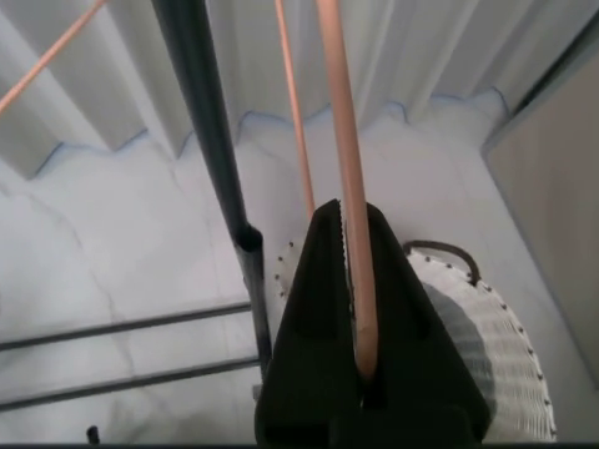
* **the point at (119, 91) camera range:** 3.5 ft
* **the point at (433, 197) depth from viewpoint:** 4.2 ft
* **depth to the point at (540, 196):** 3.8 ft
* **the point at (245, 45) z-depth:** 3.2 ft
